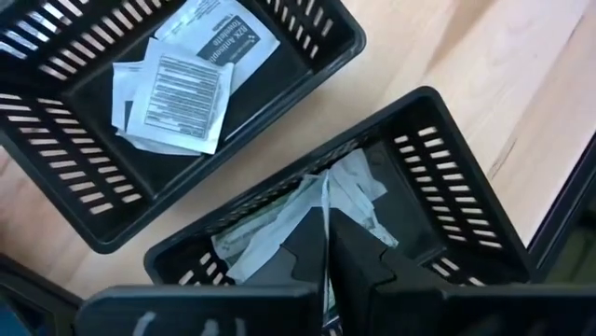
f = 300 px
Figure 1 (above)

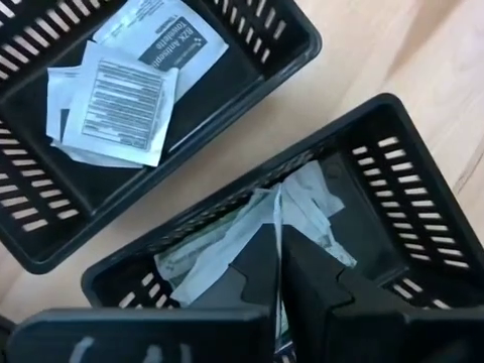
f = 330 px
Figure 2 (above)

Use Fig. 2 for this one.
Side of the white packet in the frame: left.
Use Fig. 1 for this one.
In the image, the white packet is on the left.
